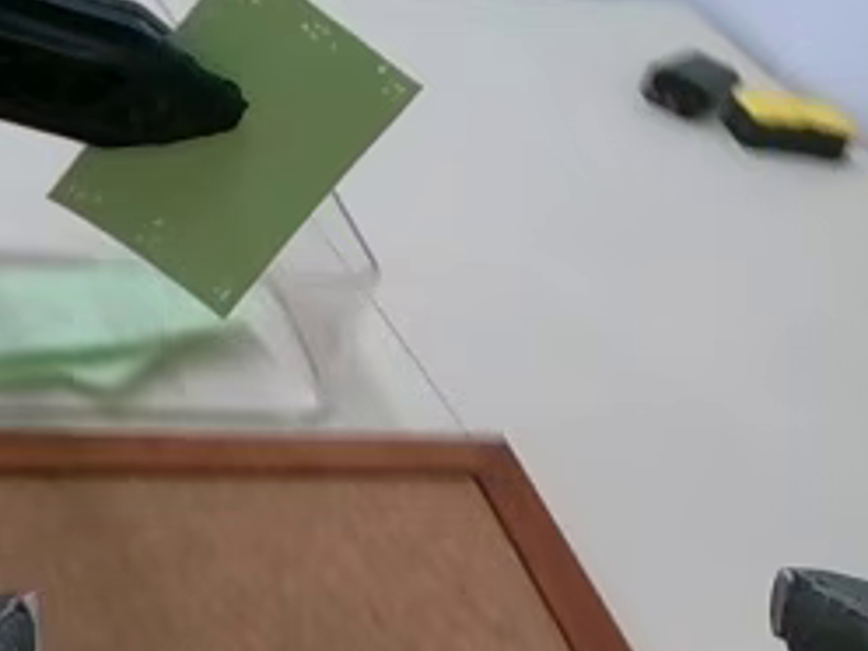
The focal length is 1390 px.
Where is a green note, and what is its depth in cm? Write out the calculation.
Position in the image: (208, 211)
Edges: (143, 258), (330, 18)
Size in the image = √((330 - 143)² + (258 - 18)²) = 304 px
Real size ≈ 7.5 cm
Depth = focal length × real size / size in the image = 1390 × 7.5 / 304 = 34.3 cm
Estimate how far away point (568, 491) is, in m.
0.475
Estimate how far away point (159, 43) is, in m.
0.295
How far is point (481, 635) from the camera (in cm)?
37.5
